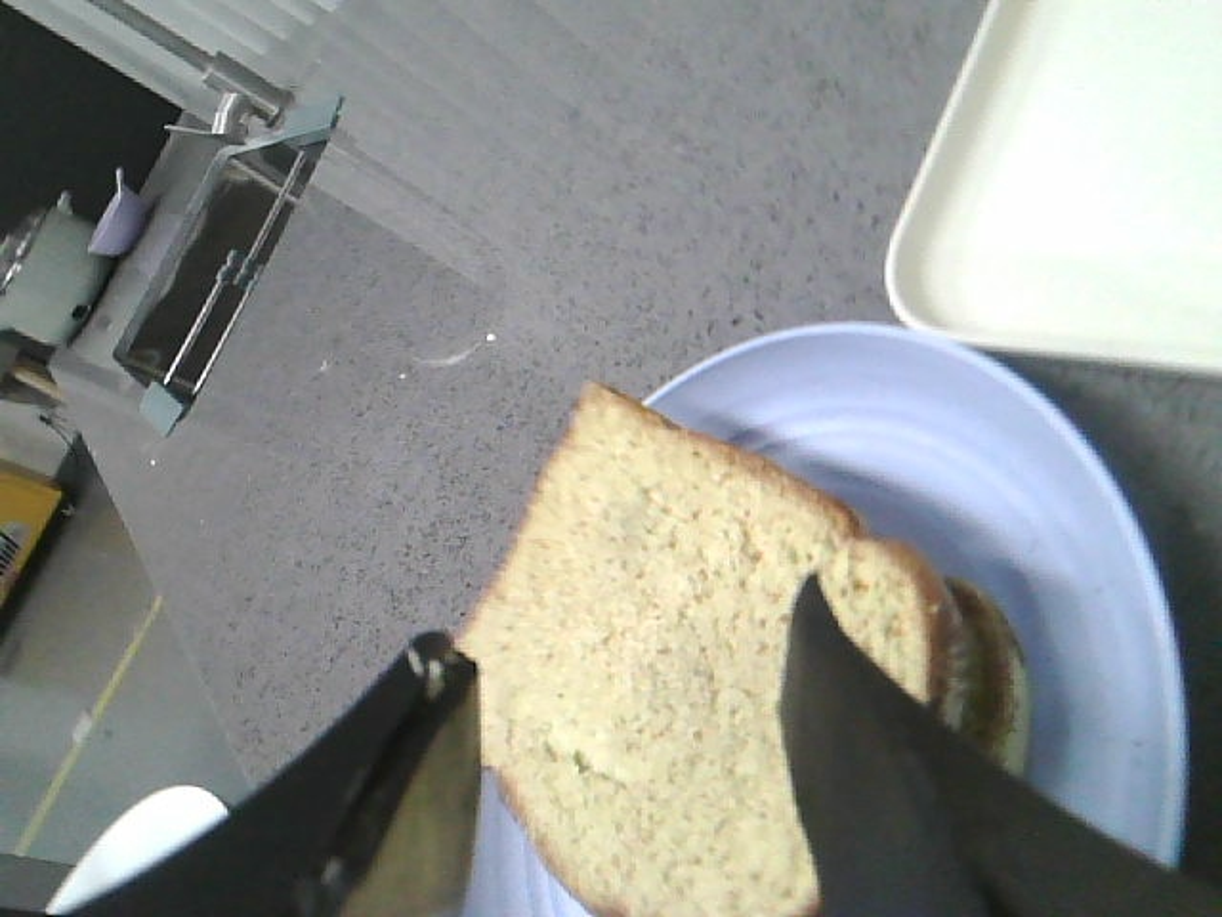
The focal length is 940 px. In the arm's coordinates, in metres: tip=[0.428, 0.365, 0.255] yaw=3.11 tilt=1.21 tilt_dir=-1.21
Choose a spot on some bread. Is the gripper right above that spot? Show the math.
Bread: at (625, 639)
Spot straight below the gripper: (1108, 887)
Offset right in the picture ≈ -0.072 m
Offset up in the picture ≈ 0.061 m
Picture right, in the arm's axes = (cos(yaw), sin(yaw)) = (cos(3.11), sin(3.11)) = (-1.000, 0.032)
Picture up, in the arm's axes = (-sin(yaw), cos(yaw)) = (-0.032, -1.000)
Move = offset right * picture right + offset up * picture up = -0.072 * (-1.000, 0.032) + 0.061 * (-0.032, -1.000) = (0.070, -0.063) m
New position = tip + move = (0.428, 0.365) + (0.070, -0.063) = (0.498, 0.302) m
Distance to move = sqrt(0.070^2 + (-0.063)^2) = 0.094 m
Lined up (within 0.02 m)? 0.094 >= 0.02, so no
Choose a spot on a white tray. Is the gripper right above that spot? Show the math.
White tray: at (1058, 230)
Spot straight below the gripper: (1108, 887)
Offset right in the picture ≈ 0.045 m, after correcting for the viewing angle (in raw pixels, the point is left of the landing spot)
Offset up in the picture ≈ 0.155 m
Picture right, in the arm's axes = (cos(yaw), sin(yaw)) = (cos(3.11), sin(3.11)) = (-1.000, 0.032)
Picture up, in the arm's axes = (-sin(yaw), cos(yaw)) = (-0.032, -1.000)
Move = offset right * picture right + offset up * picture up = 0.045 * (-1.000, 0.032) + 0.155 * (-0.032, -1.000) = (-0.050, -0.154) m
New position = tip + move = (0.428, 0.365) + (-0.050, -0.154) = (0.378, 0.211) m
Distance to move = sqrt((-0.050)^2 + (-0.154)^2) = 0.162 m
Lined up (within 0.02 m)? 0.162 >= 0.02, so no
